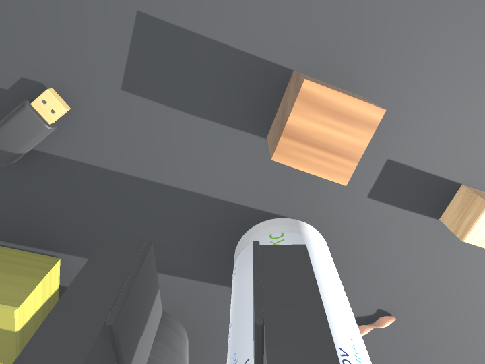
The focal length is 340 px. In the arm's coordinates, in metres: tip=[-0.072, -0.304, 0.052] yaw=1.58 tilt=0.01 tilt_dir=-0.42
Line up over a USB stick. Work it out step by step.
USB stick: pixel (29, 125)
Going straight down, the gripper lands at: (229, 143)
Error right in the image: about -0.094 m
Error up in the image: about 0.014 m
Image right, in the arm's axes = (cos(yaw), sin(yaw)) = (cos(1.58), sin(1.58)) = (-0.009, 1.000)
Image up, in the arm's axes = (-sin(yaw), cos(yaw)) = (-1.000, -0.009)
Move = error right * image right + error up * image up = -0.094 * (-0.009, 1.000) + 0.014 * (-1.000, -0.009) = (-0.013, -0.094) m
New position = tip + move = (-0.072, -0.304) + (-0.013, -0.094) = (-0.085, -0.398) m
Distance to move = sqrt((-0.013)^2 + (-0.094)^2) = 0.095 m
Lined up to begin with (within 0.02 m)? 0.095 >= 0.02, so no
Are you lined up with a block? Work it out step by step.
Block: pixel (322, 129)
Going straight down, the gripper lands at: (229, 143)
Error right in the image: about 0.038 m
Error up in the image: about 0.016 m
Image right, in the arm's axes = (cos(yaw), sin(yaw)) = (cos(1.58), sin(1.58)) = (-0.009, 1.000)
Image up, in the arm's axes = (-sin(yaw), cos(yaw)) = (-1.000, -0.009)
Move = error right * image right + error up * image up = 0.038 * (-0.009, 1.000) + 0.016 * (-1.000, -0.009) = (-0.016, 0.038) m
New position = tip + move = (-0.072, -0.304) + (-0.016, 0.038) = (-0.088, -0.266) m
Distance to move = sqrt((-0.016)^2 + 0.038^2) = 0.041 m
Lined up (within 0.02 m)? 0.041 >= 0.02, so no
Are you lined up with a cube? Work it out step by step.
Cube: pixel (467, 216)
Going straight down, the gripper lands at: (229, 143)
Error right in the image: about 0.117 m
Error up in the image: about -0.034 m
Image right, in the arm's axes = (cos(yaw), sin(yaw)) = (cos(1.58), sin(1.58)) = (-0.009, 1.000)
Image up, in the arm's axes = (-sin(yaw), cos(yaw)) = (-1.000, -0.009)
Move = error right * image right + error up * image up = 0.117 * (-0.009, 1.000) + (-0.034) * (-1.000, -0.009) = (0.033, 0.117) m
New position = tip + move = (-0.072, -0.304) + (0.033, 0.117) = (-0.039, -0.187) m
Distance to move = sqrt(0.033^2 + 0.117^2) = 0.122 m
Lined up (within 0.02 m)? 0.122 >= 0.02, so no
